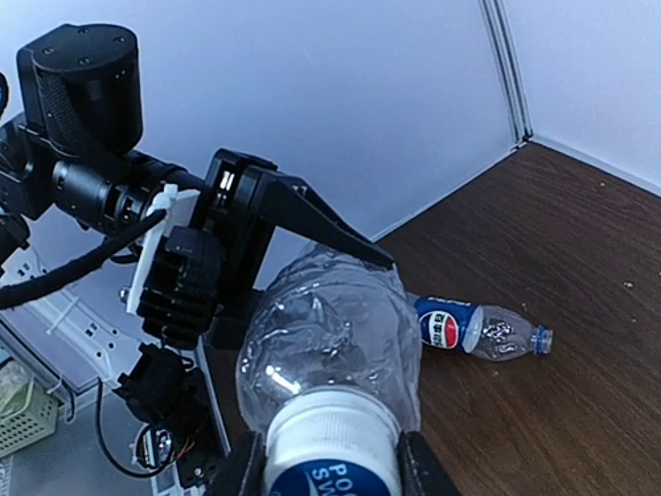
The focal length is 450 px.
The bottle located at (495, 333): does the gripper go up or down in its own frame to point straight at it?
Down
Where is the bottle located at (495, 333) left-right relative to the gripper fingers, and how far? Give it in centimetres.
Right by 18.6 centimetres
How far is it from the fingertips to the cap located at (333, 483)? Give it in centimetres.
Roughly 1.6 centimetres
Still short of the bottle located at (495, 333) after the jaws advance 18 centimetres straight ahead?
Yes
